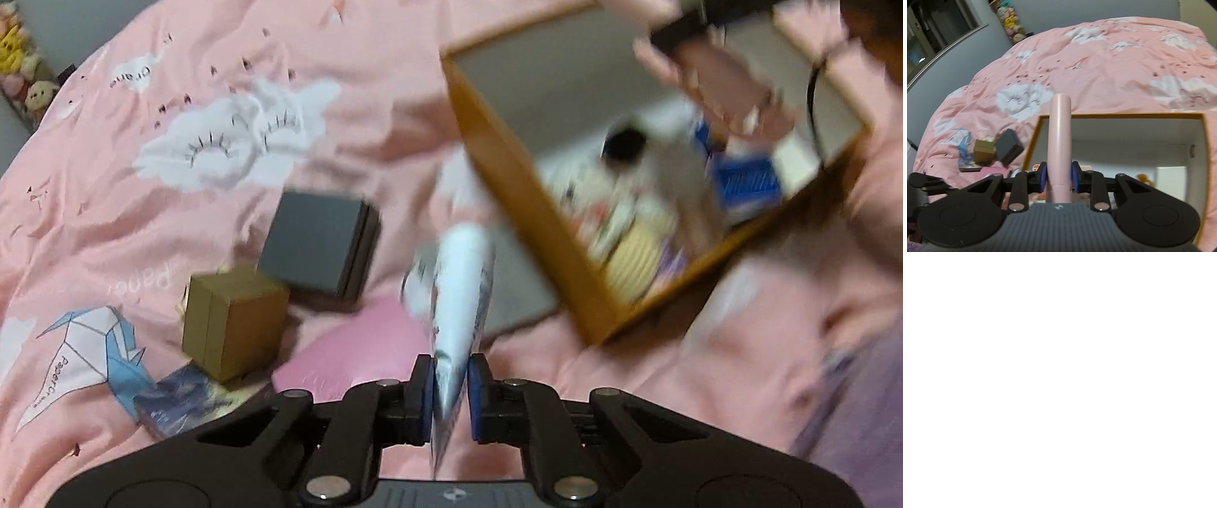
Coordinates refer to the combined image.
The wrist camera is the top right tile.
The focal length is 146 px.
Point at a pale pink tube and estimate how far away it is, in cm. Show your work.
Position in the image: (1060, 144)
Endpoints: (1047, 148), (1071, 148)
Span in pixels = 1071 - 1047 = 24 px
True span ≈ 2.4 cm
Distance = focal length × true span / span in pixels = 146 × 2.4 / 24 = 14.6 cm
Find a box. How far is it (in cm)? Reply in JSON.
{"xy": [1120, 115], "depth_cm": 20.5}
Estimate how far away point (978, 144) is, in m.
0.37
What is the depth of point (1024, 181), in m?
0.09
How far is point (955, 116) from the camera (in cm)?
50.3
